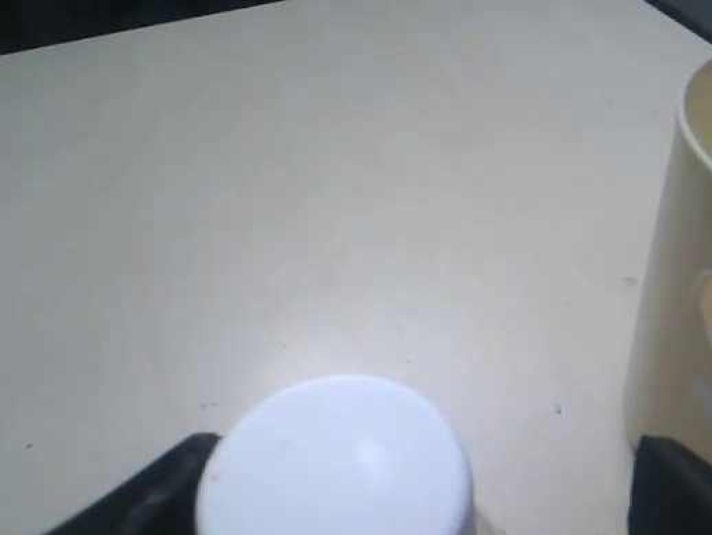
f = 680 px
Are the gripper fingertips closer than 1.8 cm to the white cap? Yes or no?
No
